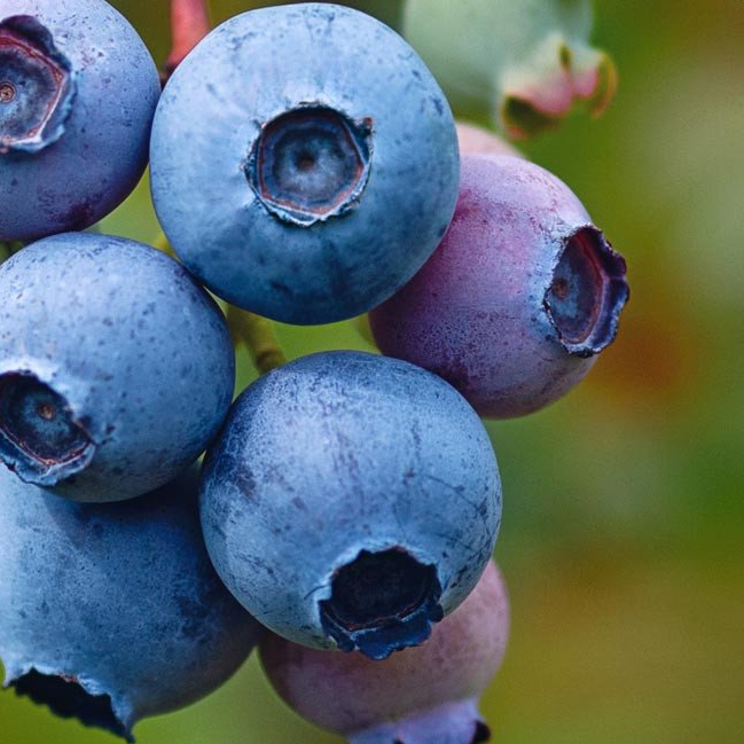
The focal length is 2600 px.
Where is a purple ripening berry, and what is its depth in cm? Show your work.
Position in the image: (509, 292)
Edge pixels: (469, 398), (556, 178)
Apparent size = √((556 − 469)² + (398 − 178)²) = 237 px
Real size ≈ 1.1 cm
Depth = focal length × real size ÷ apparent size = 2600 × 1.1 ÷ 237 = 12.1 cm
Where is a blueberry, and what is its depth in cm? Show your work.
Position in the image: (303, 163)
Edge pixels: (288, 7), (320, 321)
Apparent size = √((320 − 288)² + (321 − 7)²) = 316 px
Real size ≈ 1.4 cm
Depth = focal length × real size ÷ apparent size = 2600 × 1.4 ÷ 316 = 11.5 cm
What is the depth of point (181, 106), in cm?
11.6
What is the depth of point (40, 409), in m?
0.116
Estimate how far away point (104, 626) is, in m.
0.122
